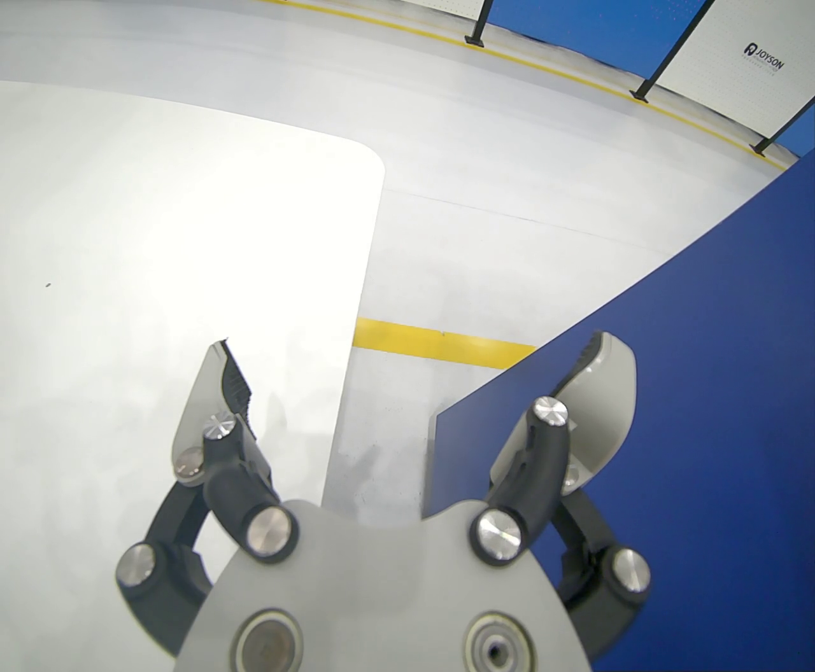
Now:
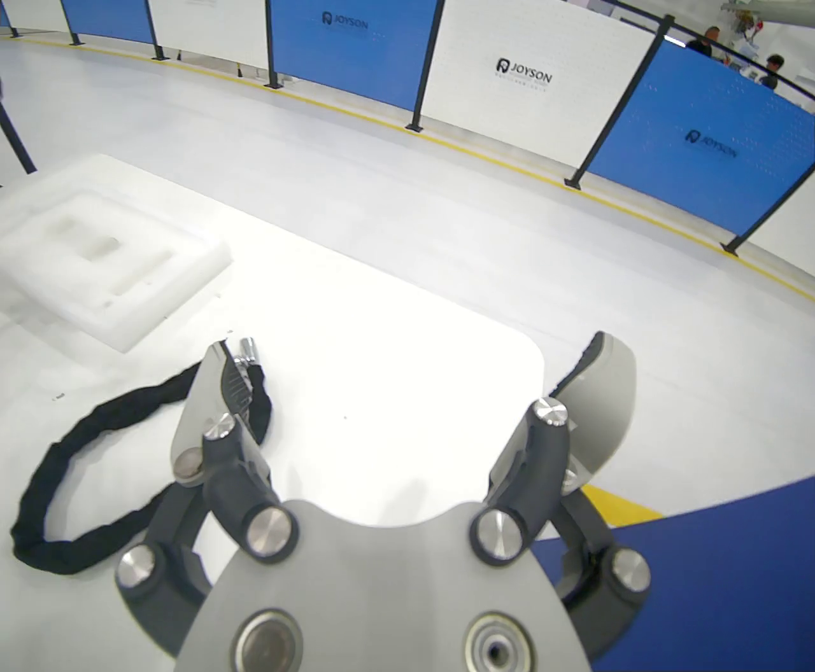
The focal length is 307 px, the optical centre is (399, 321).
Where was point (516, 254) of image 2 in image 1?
[418, 125]
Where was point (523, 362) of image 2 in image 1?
[350, 173]
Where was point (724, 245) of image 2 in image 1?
[634, 93]
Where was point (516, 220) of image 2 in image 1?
[413, 88]
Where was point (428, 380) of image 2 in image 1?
[189, 212]
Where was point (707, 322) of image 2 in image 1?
[621, 170]
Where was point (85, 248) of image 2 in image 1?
out of view
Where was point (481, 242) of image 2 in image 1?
[375, 118]
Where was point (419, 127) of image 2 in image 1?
out of view
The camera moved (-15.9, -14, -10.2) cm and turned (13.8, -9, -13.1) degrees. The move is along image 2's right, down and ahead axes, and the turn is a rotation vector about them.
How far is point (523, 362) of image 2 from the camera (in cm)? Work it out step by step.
Same point in image 1: (350, 173)
Lens distortion: small
Without the rotation = (350, 173) rotated by (-13.8, 9, 13.1) degrees = (424, 255)
Parallax in y = 255 - 362 = -107 px
Pixels from centre = 255 - 321 = -66 px
Depth = (focal length × move down - pixels from centre × move ahead) / parallax = (307 × (-14) - (-66) × (-10.2)) / (-107) = (-4298 - 673.2) / (-107) = -4971.2 / (-107) = 46.5 cm
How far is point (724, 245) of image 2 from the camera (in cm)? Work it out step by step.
Same point in image 1: (634, 93)
Lens distortion: too large to triangulate
Depth ≈ 251.9 cm
